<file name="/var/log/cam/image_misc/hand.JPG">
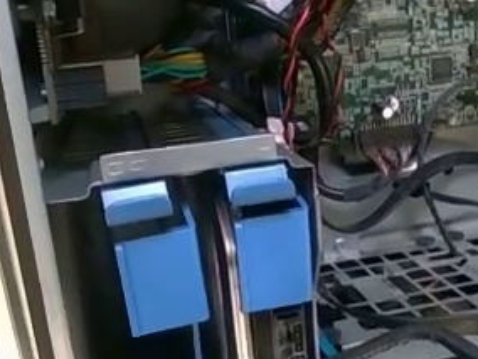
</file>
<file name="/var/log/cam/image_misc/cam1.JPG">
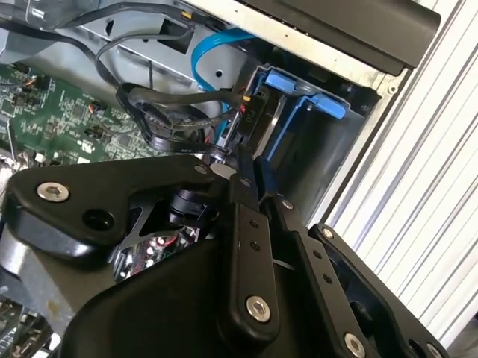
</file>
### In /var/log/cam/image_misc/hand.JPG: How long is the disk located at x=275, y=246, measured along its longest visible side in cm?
3.9 cm

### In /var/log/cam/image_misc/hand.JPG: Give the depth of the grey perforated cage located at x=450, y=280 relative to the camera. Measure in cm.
30.1 cm

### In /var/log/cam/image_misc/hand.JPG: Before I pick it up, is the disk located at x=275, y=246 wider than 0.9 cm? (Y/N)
Y

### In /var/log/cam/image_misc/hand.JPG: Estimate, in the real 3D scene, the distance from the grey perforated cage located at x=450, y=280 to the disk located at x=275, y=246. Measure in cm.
15.3 cm

